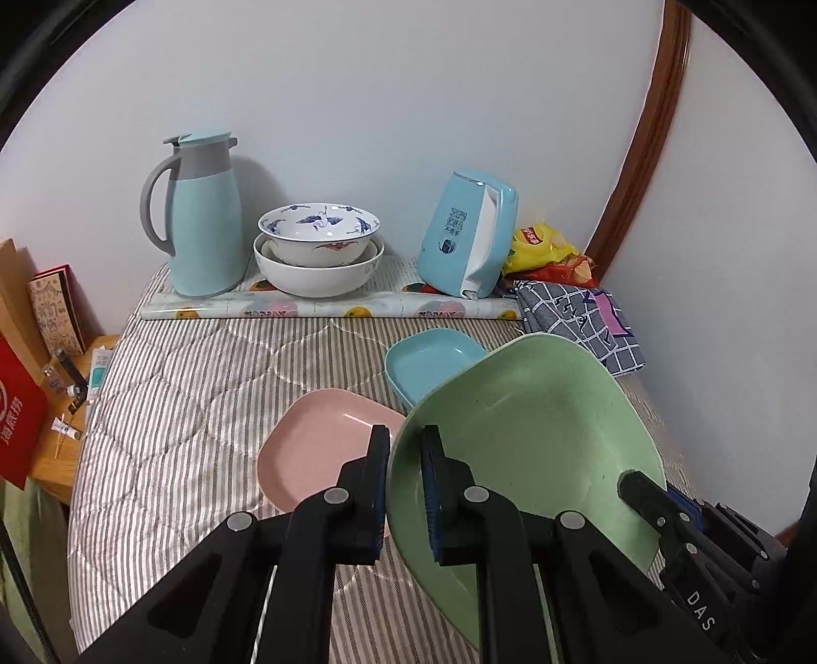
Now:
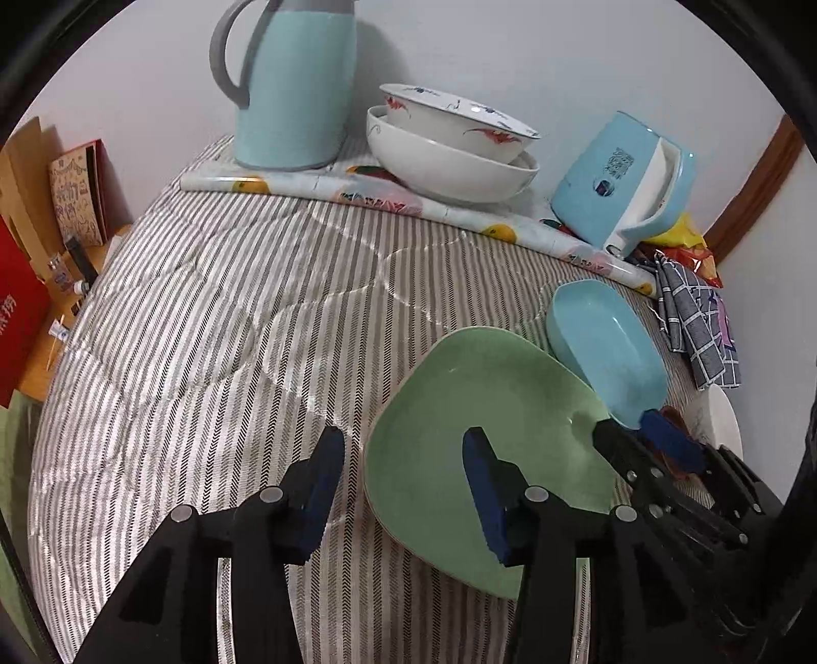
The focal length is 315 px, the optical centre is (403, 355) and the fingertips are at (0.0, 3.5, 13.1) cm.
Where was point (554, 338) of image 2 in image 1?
[389, 383]
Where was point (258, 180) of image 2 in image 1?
[191, 309]
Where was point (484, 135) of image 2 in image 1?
[326, 248]
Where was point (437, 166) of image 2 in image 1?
[299, 280]
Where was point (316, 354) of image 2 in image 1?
[236, 419]
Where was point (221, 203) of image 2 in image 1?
[171, 328]
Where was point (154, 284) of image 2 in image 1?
[139, 389]
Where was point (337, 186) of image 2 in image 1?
[241, 306]
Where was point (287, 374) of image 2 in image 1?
[222, 433]
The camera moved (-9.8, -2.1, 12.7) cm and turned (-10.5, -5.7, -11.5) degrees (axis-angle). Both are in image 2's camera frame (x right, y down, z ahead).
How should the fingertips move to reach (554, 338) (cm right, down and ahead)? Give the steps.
Same point in image 1: (389, 383)
Lens distortion: too large to triangulate
Depth ≈ 22.7 cm
Right of the camera ≈ 11.9 cm
Down from the camera ≈ -1.4 cm
Offset = (right, down, depth) - fingertips = (11.9, -1.4, 22.7) - (0.0, 3.5, 13.1) = (11.9, -4.9, 9.6) cm
Between the fingers? no
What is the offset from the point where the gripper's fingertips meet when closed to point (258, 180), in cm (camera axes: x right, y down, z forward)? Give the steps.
Same point in image 1: (191, 309)
Lens distortion: too large to triangulate
Depth ≈ 23.7 cm
Right of the camera ≈ -13.5 cm
Down from the camera ≈ -16.3 cm
Offset = (right, down, depth) - fingertips = (-13.5, -16.3, 23.7) - (0.0, 3.5, 13.1) = (-13.5, -19.8, 10.6) cm
Between the fingers? no
